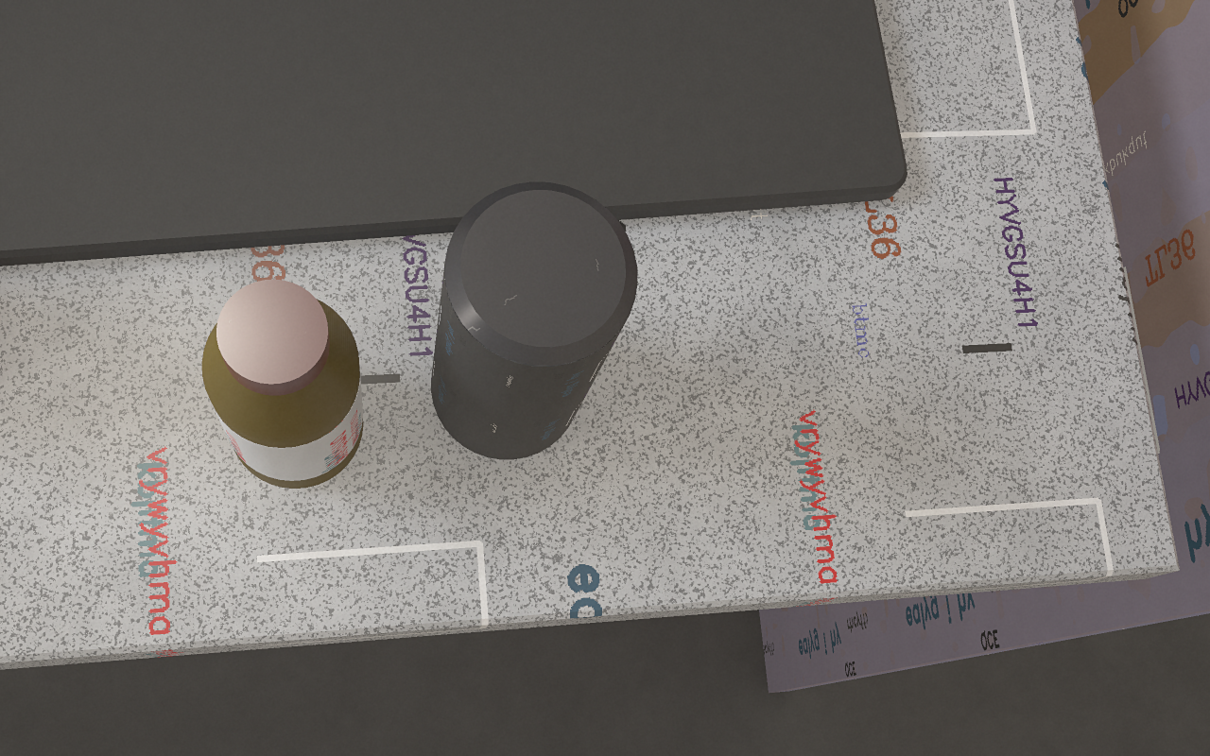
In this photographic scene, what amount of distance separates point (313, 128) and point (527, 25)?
90 millimetres

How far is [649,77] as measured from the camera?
549 millimetres

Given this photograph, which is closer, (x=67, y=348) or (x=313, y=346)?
(x=313, y=346)

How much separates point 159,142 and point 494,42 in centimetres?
12.7

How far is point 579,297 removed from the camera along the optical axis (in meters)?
0.393

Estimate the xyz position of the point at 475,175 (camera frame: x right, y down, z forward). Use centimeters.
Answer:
(-4.7, -7.4, 52.9)

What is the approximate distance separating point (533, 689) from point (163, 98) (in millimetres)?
913

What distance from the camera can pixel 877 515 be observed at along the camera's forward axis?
0.530 m

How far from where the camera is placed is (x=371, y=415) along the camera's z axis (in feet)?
1.683

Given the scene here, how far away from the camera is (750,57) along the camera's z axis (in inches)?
21.94

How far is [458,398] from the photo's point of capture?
458 mm

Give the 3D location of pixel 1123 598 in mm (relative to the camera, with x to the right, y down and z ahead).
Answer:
(253, 108, 710)

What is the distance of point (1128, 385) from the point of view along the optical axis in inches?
21.97

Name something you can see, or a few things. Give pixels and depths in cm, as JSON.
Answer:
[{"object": "can", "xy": [527, 316], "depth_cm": 39.0}]

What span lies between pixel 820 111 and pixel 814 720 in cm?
92.6

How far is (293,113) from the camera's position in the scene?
20.66 inches

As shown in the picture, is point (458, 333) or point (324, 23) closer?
point (458, 333)
